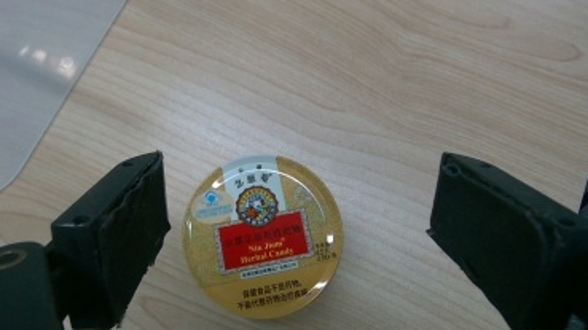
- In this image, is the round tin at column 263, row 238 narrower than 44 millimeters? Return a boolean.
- false
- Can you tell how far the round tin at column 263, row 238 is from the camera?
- ~14.5 centimeters
